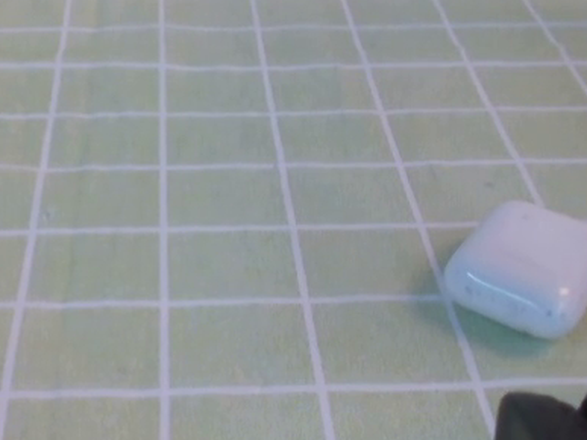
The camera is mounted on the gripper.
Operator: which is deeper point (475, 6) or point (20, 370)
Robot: point (475, 6)
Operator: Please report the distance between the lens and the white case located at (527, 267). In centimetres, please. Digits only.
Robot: 30.0
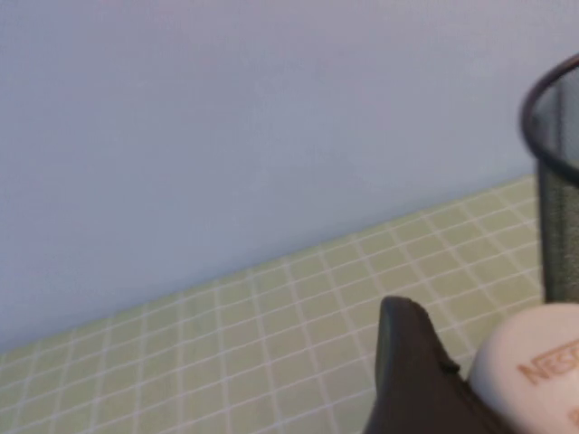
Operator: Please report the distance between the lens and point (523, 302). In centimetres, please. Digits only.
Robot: 55.2
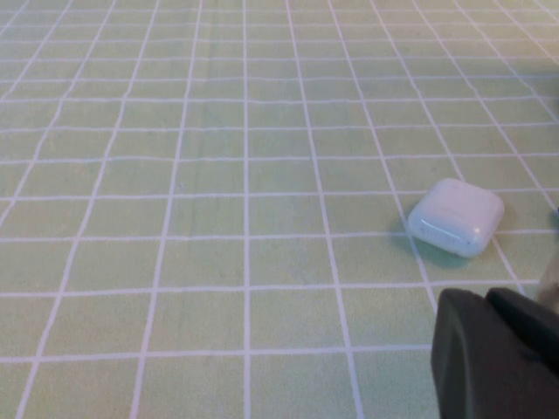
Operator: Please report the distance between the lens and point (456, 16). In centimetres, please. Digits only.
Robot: 56.2
